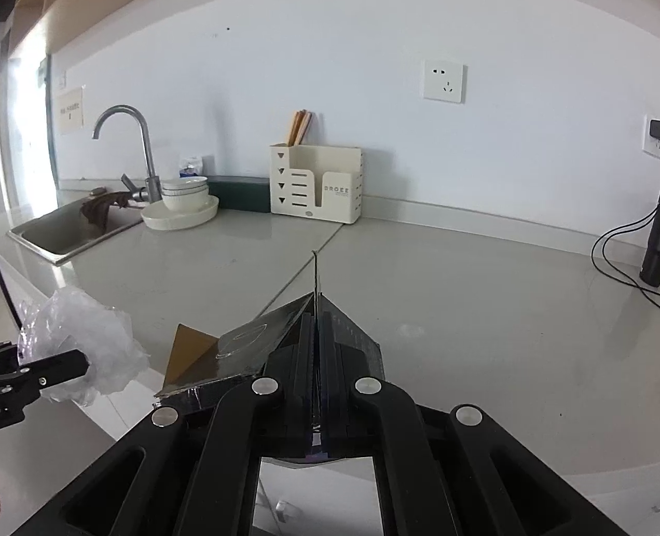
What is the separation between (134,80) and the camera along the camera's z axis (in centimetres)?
70.8

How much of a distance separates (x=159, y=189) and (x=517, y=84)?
0.840 m

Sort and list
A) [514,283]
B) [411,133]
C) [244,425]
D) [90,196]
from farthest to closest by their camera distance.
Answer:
1. [90,196]
2. [411,133]
3. [514,283]
4. [244,425]

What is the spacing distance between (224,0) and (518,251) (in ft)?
2.895

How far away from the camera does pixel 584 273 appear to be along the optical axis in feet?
1.506

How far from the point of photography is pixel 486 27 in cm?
42.2

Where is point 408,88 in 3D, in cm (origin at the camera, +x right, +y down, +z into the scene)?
(15.6, -34.7, 53.5)

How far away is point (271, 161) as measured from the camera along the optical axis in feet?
2.006

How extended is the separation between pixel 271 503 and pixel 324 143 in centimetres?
67.4

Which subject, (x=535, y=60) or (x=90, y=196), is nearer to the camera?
(x=535, y=60)

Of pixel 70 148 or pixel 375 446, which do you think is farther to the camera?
pixel 70 148

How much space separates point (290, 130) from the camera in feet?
2.055

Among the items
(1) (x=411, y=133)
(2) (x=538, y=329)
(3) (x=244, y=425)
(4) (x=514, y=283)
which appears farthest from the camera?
(1) (x=411, y=133)

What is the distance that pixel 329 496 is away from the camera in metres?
0.325

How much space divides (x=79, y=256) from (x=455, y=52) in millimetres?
805

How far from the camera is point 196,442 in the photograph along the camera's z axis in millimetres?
65

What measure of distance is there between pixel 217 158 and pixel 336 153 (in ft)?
1.079

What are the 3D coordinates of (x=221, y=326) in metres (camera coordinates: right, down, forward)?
(-0.122, 0.068, 0.341)

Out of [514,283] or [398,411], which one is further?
[514,283]

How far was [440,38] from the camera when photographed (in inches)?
18.34

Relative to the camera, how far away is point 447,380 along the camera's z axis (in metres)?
0.273

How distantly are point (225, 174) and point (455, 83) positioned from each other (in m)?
0.577

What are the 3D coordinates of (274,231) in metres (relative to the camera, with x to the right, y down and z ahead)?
(-0.105, -0.070, 0.596)
